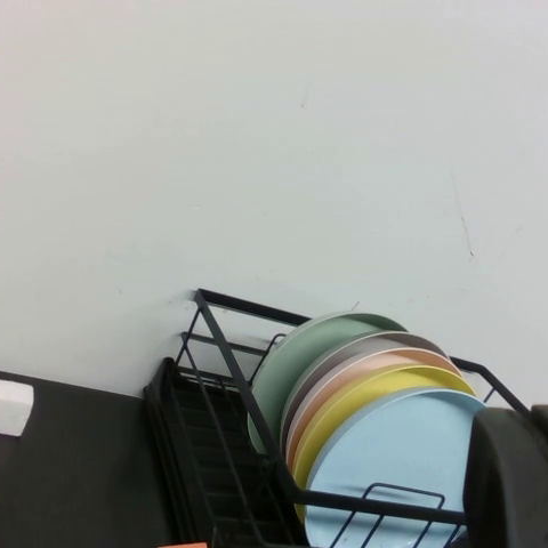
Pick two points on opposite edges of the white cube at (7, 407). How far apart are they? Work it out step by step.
Actual size ~ 4.4 cm
Endpoints: (3, 433), (13, 382)
Size in the image = sqrt((13 - 3)**2 + (433 - 382)**2) = 52 px
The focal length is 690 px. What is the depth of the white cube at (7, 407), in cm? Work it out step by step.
Depth = focal length * actual size / size in the image = 690 * 4.4 / 52 = 58.4 cm
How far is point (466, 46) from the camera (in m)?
0.715
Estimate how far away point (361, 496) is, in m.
0.605
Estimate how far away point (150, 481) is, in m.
0.634
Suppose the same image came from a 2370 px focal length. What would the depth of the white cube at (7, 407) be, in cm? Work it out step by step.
Depth = focal length * actual size / size in the image = 2370 * 4.4 / 52 = 200.5 cm
